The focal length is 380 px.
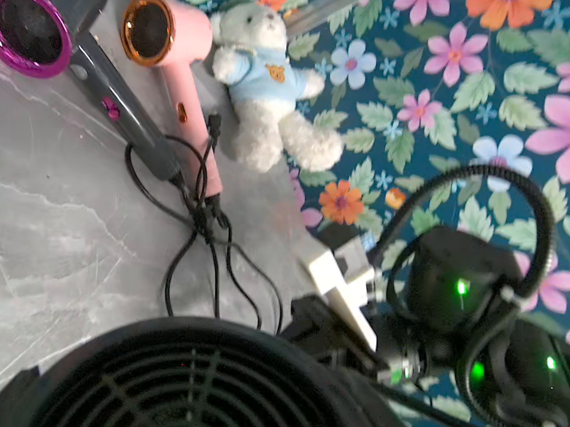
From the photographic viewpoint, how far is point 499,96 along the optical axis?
74.7cm

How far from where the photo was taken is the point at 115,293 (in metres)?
0.332

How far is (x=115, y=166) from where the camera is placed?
1.197 feet

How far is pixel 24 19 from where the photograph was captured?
0.838 feet

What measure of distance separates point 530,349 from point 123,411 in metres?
0.369

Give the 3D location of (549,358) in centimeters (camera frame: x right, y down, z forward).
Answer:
(19.6, 10.1, 36.7)

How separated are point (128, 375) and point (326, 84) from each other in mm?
818

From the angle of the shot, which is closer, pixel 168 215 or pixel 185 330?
pixel 185 330

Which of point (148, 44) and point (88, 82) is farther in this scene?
point (148, 44)

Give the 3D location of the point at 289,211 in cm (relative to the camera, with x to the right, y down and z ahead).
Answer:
(0.1, -0.6, 75.6)

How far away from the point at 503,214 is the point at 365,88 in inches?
12.47

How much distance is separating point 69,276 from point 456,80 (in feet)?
2.383

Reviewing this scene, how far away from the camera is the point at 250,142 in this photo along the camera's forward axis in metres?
0.570

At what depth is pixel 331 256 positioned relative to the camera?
0.295 metres

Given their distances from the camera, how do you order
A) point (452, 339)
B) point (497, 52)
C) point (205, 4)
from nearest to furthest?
point (452, 339) < point (205, 4) < point (497, 52)

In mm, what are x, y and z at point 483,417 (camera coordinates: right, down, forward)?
(143, 143, 354)

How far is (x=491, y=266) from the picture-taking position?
333 mm

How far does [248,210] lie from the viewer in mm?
608

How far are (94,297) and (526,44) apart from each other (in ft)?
2.502

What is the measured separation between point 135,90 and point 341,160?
1.701ft

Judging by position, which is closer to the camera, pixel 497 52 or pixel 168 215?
pixel 168 215

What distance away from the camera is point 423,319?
351 millimetres

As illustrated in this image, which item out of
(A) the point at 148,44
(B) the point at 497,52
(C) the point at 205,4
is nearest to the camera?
(A) the point at 148,44
